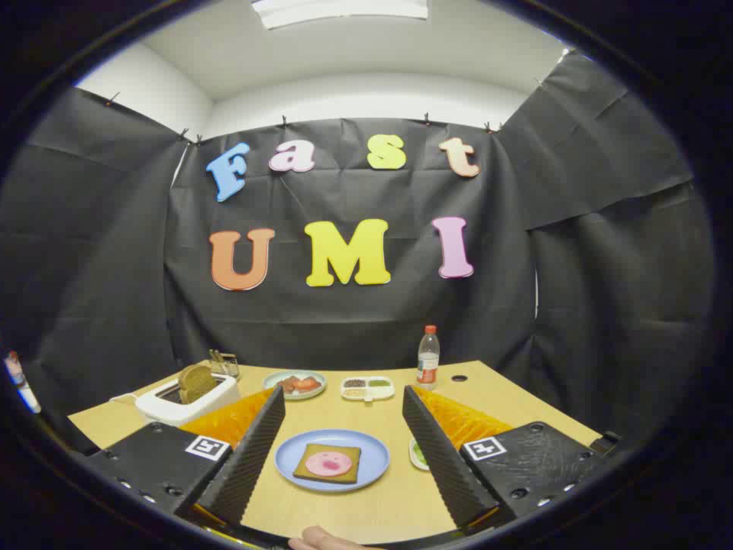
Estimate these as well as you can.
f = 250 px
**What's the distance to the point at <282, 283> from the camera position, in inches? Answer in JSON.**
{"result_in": 39.8}

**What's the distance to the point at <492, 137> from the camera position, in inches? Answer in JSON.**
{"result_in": 42.3}

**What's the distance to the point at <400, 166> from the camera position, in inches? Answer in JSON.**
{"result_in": 42.4}

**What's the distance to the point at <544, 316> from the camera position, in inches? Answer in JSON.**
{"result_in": 34.5}

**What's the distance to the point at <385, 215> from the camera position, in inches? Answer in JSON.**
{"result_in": 42.0}

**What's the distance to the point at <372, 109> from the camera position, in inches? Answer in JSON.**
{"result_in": 43.6}

